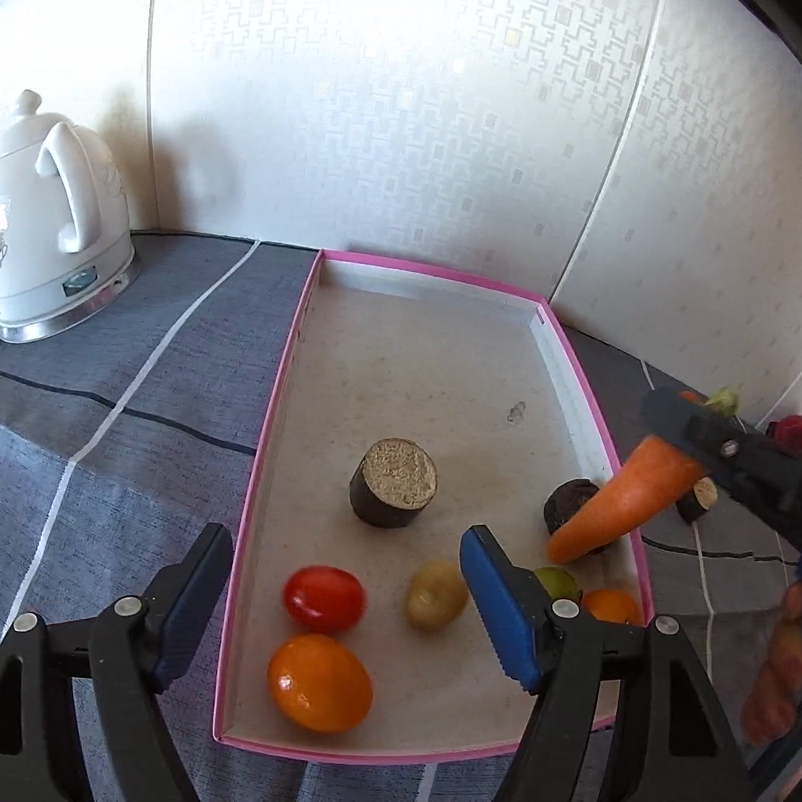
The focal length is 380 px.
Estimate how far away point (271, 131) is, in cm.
23.7
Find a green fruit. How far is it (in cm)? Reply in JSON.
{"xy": [559, 582], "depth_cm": 13.2}
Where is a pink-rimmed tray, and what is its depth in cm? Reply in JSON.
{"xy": [280, 391], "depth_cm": 18.3}
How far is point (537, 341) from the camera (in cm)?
27.7
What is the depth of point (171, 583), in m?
0.079
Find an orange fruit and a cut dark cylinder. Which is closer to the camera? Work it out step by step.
Orange fruit: at (319, 682), depth: about 10.2 cm
Cut dark cylinder: at (394, 482), depth: about 15.6 cm
Comparison: 10.2 < 15.6
Closer to the camera: orange fruit
